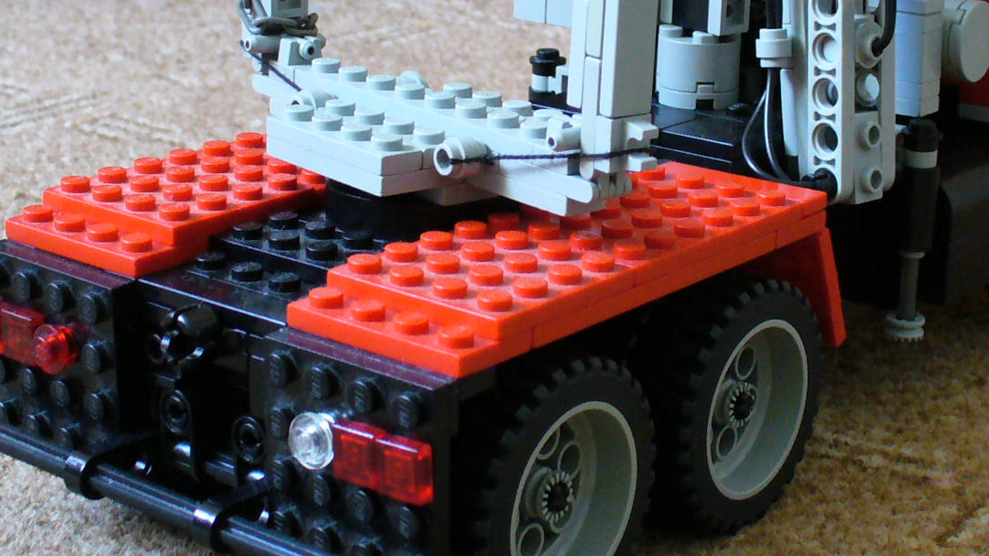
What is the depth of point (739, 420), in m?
0.332
